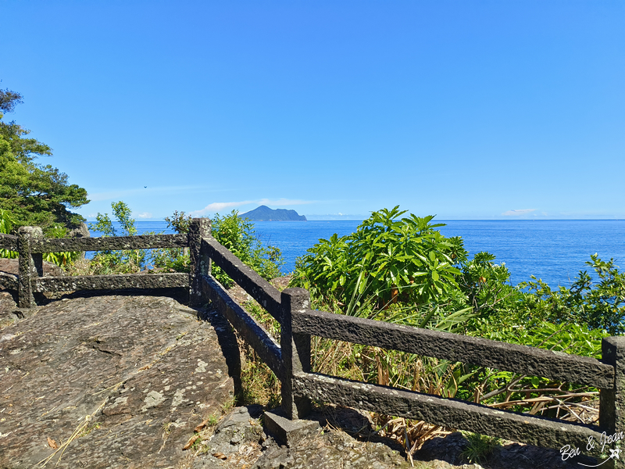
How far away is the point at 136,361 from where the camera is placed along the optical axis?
421cm

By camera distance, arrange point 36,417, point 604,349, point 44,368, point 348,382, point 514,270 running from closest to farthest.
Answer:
point 604,349, point 348,382, point 36,417, point 44,368, point 514,270

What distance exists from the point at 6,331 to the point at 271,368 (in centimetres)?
430

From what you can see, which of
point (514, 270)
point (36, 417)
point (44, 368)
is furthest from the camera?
point (514, 270)

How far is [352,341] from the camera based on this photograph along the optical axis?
8.82 feet

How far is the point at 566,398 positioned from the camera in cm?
324

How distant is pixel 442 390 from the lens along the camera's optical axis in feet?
10.9

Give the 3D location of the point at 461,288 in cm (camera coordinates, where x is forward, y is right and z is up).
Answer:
(561, 220, -79)

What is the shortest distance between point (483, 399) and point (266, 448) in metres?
1.93

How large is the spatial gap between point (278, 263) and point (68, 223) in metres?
28.1

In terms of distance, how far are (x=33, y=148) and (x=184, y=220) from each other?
2902 centimetres

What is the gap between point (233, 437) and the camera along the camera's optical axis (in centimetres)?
307

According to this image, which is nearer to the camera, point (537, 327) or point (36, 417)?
point (36, 417)

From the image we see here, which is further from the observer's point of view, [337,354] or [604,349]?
[337,354]

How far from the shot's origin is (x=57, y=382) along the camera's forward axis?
4.05 m

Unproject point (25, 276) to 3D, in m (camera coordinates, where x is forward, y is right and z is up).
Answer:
(5.85, -4.42, -0.64)

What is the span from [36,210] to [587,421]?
104 feet

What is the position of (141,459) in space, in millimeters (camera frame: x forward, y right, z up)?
(2832, -1279, -1675)

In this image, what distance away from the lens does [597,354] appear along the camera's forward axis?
340cm

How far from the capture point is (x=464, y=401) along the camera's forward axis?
257cm

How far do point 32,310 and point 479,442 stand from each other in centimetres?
633

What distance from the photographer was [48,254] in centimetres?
941
